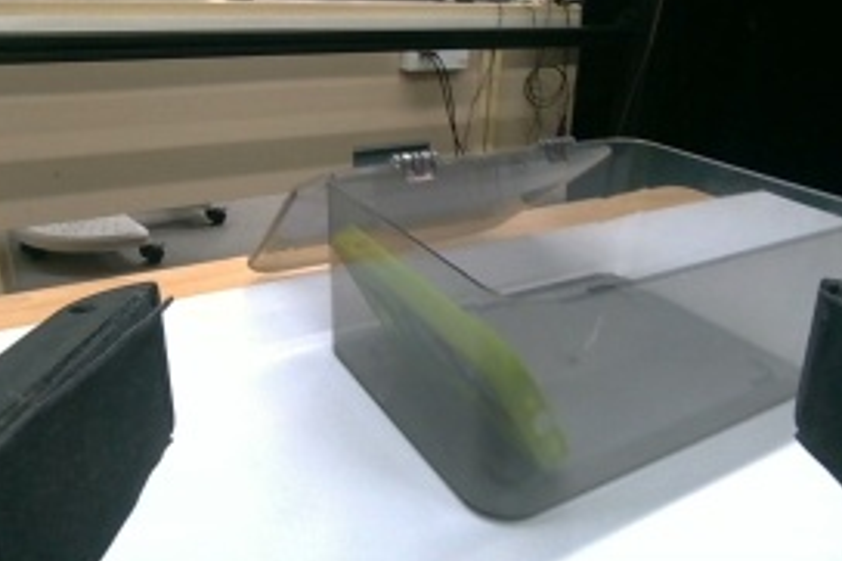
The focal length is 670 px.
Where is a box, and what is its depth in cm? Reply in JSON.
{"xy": [614, 224], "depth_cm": 46.7}
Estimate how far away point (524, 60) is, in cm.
172.8
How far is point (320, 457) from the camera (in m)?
0.292
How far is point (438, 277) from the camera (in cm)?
25.1
